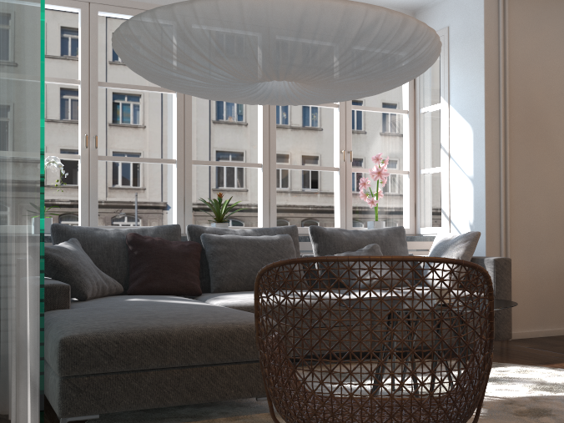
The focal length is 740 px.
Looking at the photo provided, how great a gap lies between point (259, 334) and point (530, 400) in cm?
181

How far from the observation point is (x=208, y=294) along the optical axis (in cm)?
465

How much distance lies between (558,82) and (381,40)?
3575 millimetres

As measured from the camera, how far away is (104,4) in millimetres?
5430

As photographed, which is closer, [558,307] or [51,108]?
[558,307]

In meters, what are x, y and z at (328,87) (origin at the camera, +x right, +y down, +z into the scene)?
(0.21, -0.55, 3.30)

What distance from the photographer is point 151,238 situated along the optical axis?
15.7 ft

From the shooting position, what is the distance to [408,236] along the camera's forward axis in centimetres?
601

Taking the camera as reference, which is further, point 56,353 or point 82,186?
point 82,186

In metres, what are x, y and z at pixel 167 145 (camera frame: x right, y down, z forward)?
(-8.96, -5.15, 58.69)

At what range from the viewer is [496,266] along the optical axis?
487 centimetres

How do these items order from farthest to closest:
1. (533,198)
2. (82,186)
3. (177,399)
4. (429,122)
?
1. (429,122)
2. (533,198)
3. (82,186)
4. (177,399)

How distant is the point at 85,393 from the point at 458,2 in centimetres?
446

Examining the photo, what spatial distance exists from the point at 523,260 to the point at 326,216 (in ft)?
162

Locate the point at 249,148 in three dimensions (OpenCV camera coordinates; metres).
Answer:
(-2.46, -4.77, 56.06)

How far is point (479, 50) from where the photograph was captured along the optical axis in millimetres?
5663

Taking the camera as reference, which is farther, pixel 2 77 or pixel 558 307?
pixel 558 307

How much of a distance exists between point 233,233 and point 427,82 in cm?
2878

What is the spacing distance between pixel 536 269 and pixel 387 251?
1.26 m

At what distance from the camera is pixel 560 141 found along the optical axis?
5.88 metres

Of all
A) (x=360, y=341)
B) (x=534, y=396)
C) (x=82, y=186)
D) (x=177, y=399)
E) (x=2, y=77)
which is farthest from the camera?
(x=82, y=186)

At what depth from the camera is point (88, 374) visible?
2.87 meters

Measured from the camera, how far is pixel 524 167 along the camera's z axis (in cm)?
572
